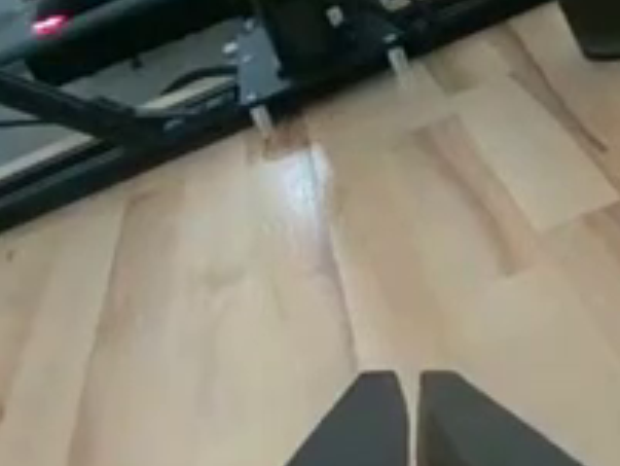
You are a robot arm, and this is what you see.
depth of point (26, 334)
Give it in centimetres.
58.6 centimeters
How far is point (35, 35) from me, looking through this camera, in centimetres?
110.9 centimeters
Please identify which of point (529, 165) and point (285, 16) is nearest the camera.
Point (529, 165)
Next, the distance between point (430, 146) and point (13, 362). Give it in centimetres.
26.6 centimeters
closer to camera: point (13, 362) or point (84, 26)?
Point (13, 362)
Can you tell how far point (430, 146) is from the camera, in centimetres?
58.8 centimeters
